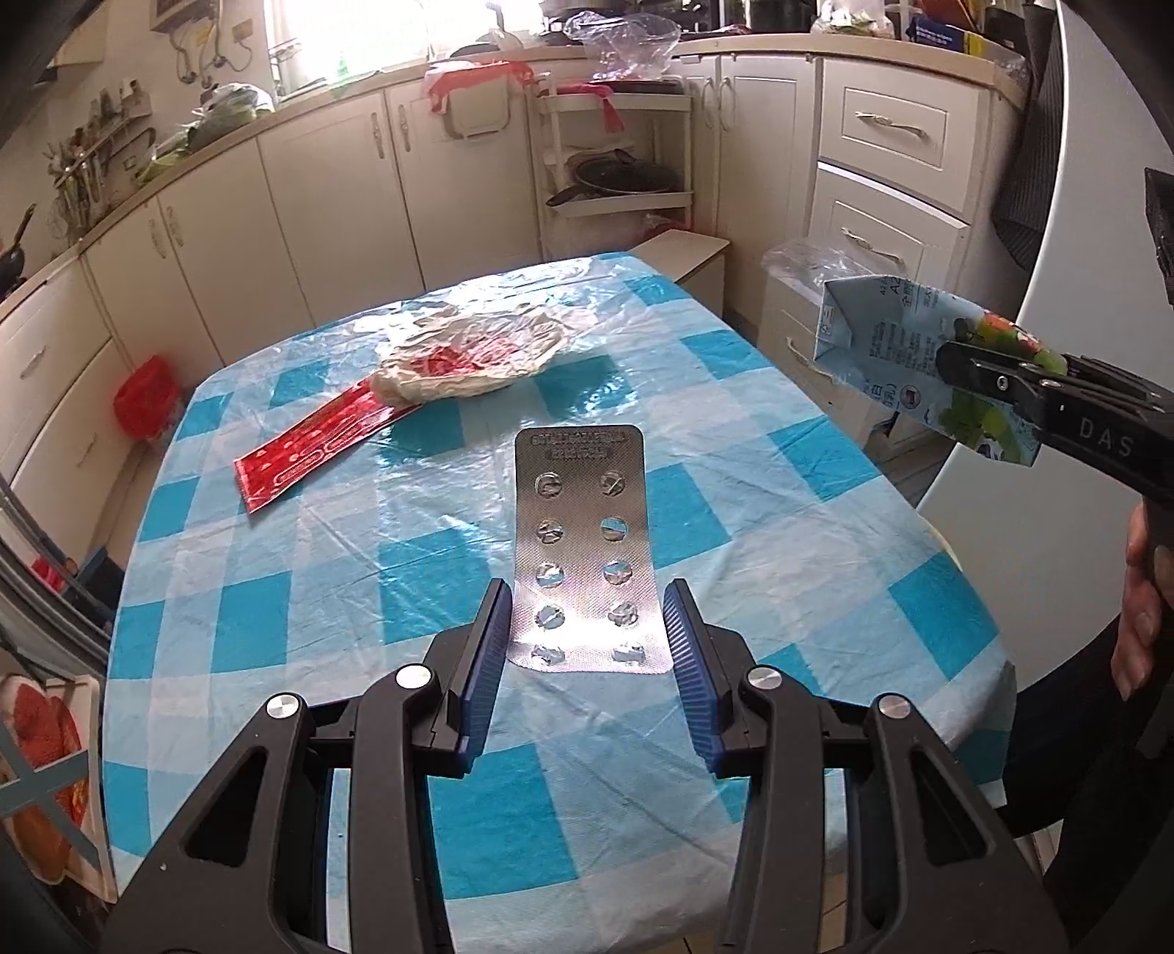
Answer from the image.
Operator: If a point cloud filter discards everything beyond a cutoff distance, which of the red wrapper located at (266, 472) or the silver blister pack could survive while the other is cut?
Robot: the silver blister pack
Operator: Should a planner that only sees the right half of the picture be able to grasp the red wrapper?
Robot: no
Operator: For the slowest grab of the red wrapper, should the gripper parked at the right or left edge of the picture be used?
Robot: right
